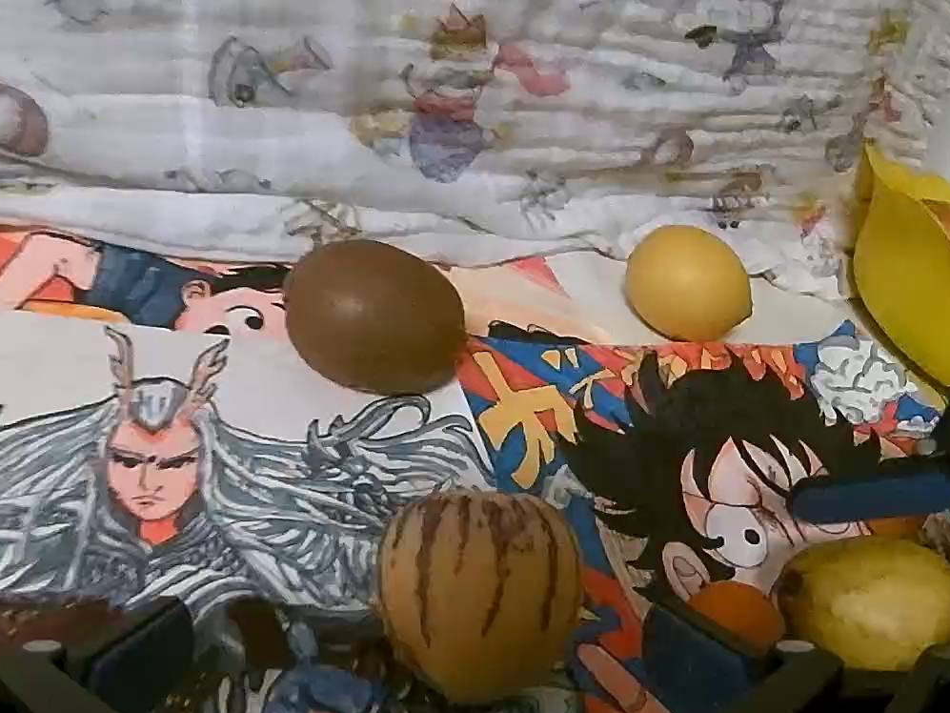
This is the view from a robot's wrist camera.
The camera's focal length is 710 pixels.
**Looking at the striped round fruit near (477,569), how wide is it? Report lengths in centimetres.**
4.8 centimetres.

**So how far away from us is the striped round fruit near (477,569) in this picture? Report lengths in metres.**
0.156 metres.

